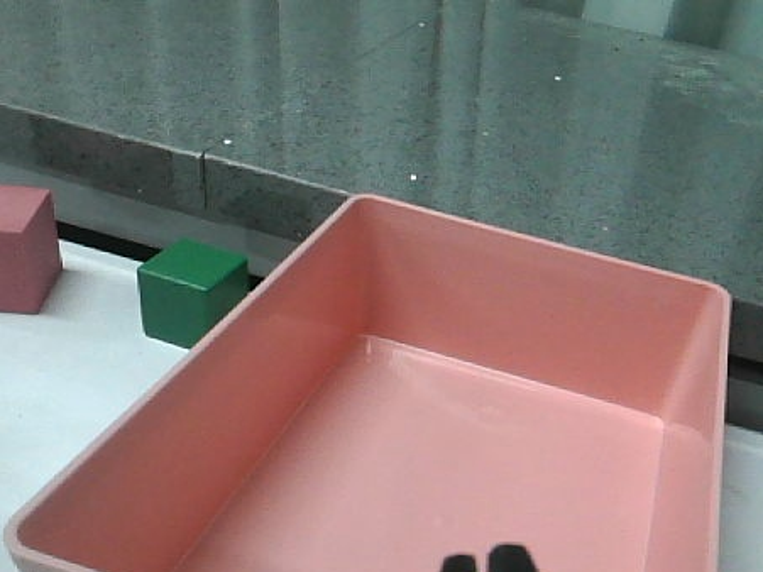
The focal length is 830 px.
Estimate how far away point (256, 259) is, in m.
0.581
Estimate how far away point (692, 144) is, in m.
0.725
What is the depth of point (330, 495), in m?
0.443
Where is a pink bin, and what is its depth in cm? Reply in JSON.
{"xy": [367, 508], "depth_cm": 43.9}
